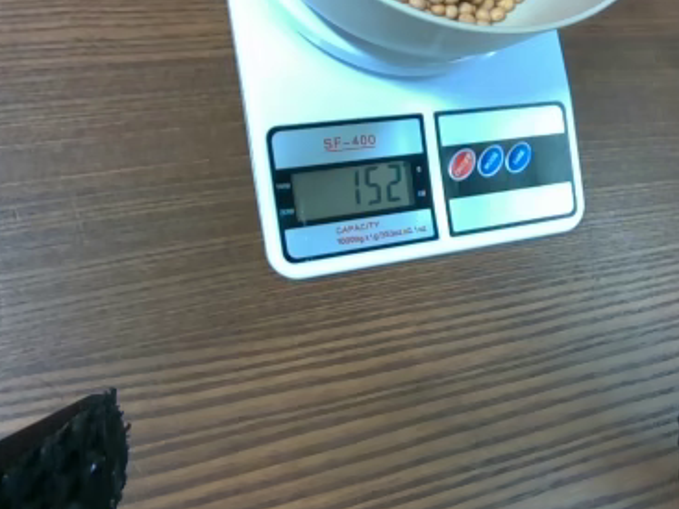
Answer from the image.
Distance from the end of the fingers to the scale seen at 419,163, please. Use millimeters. Estimated at 178 mm.
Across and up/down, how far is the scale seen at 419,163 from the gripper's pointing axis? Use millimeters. Shift 1 mm to the right and 22 mm down.
